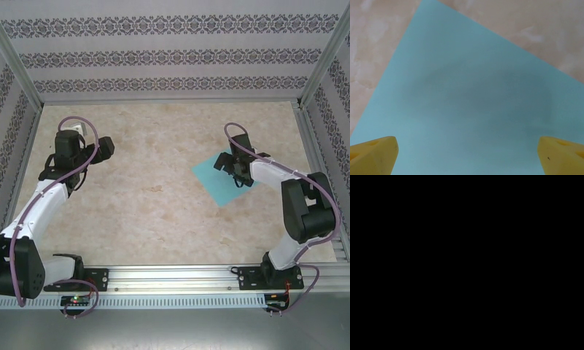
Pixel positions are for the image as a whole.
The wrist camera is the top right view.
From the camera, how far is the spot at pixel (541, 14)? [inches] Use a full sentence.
The spot at pixel (541, 14) is at a depth of 4.2 inches.

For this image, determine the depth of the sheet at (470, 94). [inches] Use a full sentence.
Seen from the camera, the sheet at (470, 94) lies at a depth of 4.8 inches.

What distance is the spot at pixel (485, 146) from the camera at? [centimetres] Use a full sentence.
The depth of the spot at pixel (485, 146) is 12.0 centimetres.

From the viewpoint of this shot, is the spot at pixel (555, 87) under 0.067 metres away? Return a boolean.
False

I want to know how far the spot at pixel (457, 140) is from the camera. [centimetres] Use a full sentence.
The camera is separated from the spot at pixel (457, 140) by 12.5 centimetres.

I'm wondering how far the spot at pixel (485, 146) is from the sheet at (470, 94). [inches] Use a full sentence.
The direct distance between the sheet at (470, 94) and the spot at pixel (485, 146) works out to 1.8 inches.

